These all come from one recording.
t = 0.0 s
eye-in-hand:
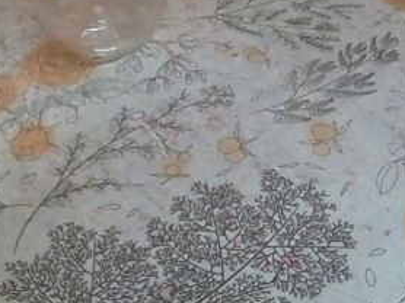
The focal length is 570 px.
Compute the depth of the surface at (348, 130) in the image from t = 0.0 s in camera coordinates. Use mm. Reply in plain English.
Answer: 282 millimetres, roughly.
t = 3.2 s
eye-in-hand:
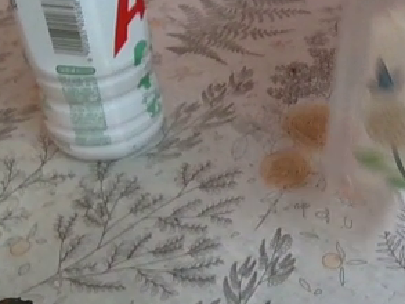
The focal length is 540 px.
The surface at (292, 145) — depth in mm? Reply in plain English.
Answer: Looks like 310 millimetres.
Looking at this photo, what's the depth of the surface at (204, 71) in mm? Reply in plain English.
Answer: Depth: 371 millimetres.
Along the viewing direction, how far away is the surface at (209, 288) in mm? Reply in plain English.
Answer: About 246 millimetres from the camera.
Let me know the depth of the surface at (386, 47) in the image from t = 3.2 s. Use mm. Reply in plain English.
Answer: It's 176 millimetres away.
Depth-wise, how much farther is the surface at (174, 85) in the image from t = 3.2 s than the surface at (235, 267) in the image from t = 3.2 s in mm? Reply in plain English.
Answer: 108 millimetres more distance.
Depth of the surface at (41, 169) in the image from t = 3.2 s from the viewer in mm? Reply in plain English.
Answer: It's about 314 millimetres away.
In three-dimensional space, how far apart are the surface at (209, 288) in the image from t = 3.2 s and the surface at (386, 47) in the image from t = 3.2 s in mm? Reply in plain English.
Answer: roughly 133 millimetres
